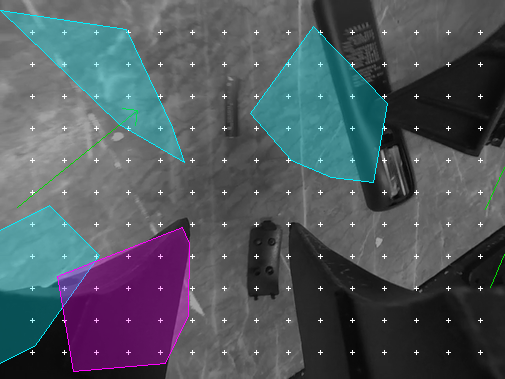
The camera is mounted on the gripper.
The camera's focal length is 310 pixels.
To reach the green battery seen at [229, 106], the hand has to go left.
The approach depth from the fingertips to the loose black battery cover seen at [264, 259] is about 0.04 metres.
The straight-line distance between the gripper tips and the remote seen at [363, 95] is 0.17 metres.
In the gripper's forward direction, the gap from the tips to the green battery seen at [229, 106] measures 0.11 metres.
